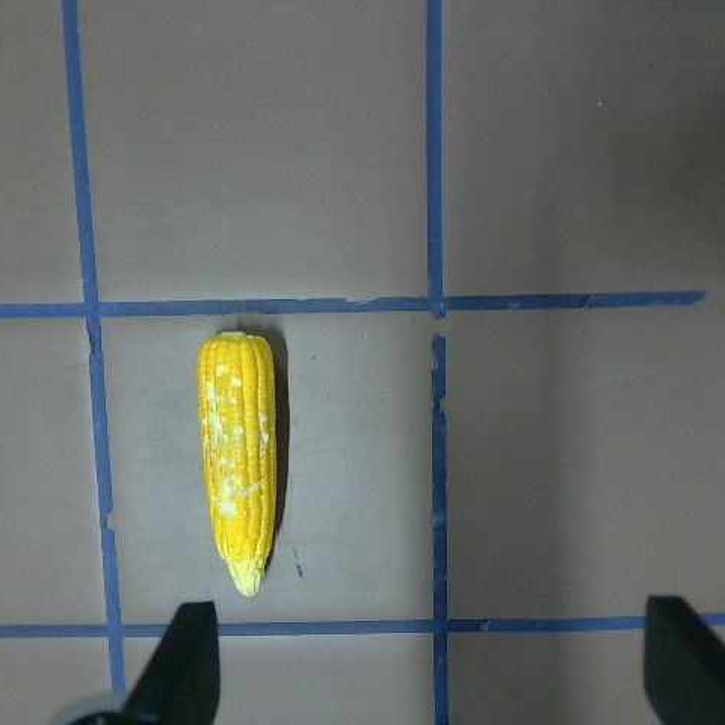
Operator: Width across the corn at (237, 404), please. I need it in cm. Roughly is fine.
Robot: 5 centimeters or so.
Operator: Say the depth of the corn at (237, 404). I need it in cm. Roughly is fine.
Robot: Close to 45 centimeters.
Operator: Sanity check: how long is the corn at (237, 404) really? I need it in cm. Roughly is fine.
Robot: Around 18 centimeters long.
